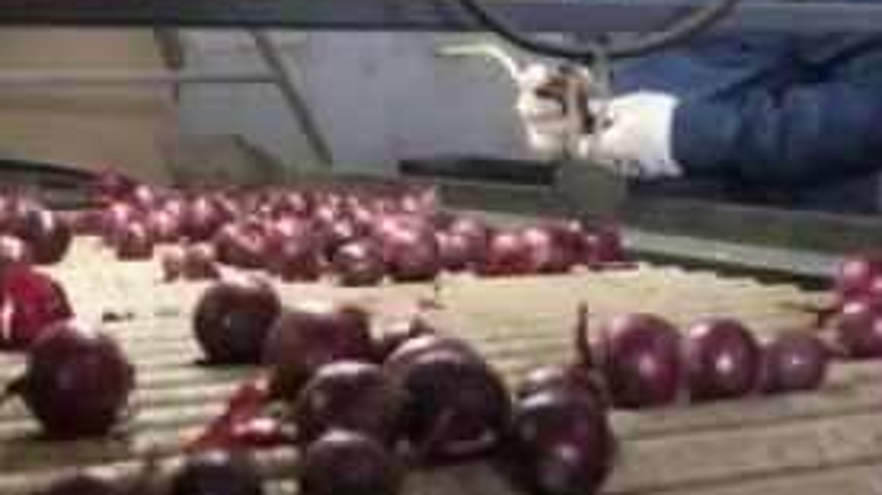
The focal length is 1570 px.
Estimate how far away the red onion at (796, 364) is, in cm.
147.6
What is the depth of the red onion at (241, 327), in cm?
166.7
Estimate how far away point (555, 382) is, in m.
1.245
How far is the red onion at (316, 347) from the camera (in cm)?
143.9
